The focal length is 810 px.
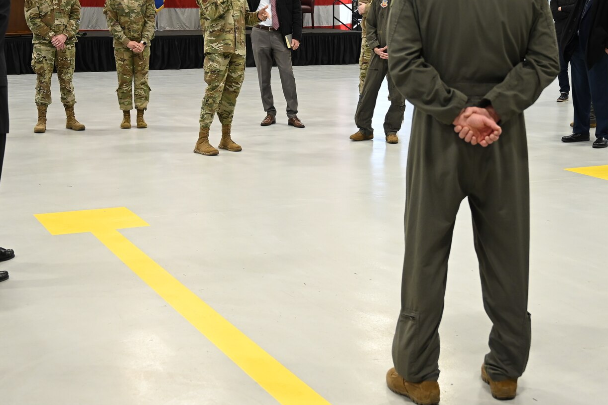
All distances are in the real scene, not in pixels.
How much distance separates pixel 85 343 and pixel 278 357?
2.62 feet

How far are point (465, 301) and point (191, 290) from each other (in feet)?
4.27

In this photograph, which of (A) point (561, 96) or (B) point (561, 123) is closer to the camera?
(B) point (561, 123)

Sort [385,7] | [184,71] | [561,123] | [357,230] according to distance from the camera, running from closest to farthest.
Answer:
[357,230] < [385,7] < [561,123] < [184,71]

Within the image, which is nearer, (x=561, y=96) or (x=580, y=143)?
(x=580, y=143)

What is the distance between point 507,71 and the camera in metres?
2.60

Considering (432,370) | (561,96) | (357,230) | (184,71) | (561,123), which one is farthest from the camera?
(184,71)

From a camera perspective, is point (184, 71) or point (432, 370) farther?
point (184, 71)

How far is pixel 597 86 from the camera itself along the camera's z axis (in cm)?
753

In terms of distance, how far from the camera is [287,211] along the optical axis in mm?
5378

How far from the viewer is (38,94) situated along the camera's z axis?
8.51m

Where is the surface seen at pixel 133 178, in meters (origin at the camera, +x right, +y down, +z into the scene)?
(-1.34, -0.19, 6.41)

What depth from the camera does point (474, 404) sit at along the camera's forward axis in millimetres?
2773

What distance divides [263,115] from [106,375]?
23.1 ft

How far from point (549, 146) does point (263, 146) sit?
276cm

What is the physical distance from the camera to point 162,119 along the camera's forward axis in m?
9.51

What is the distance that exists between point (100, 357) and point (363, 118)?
17.0 feet

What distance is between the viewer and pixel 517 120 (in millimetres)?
2622

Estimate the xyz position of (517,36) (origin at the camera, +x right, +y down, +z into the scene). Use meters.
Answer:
(0.69, -0.53, 2.59)

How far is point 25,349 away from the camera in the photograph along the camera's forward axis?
3.25m

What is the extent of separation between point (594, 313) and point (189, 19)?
14817 millimetres

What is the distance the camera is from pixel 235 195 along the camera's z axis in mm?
5829

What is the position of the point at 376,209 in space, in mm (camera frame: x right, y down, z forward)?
(481, 49, 5387)
